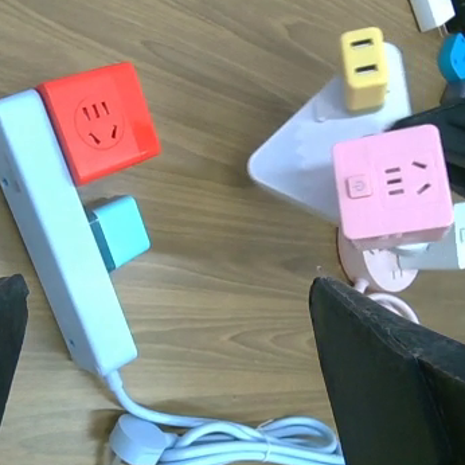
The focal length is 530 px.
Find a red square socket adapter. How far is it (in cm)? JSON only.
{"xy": [97, 108], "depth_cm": 29.7}
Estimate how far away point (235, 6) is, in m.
0.44
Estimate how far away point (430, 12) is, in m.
0.58
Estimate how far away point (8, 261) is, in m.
0.32
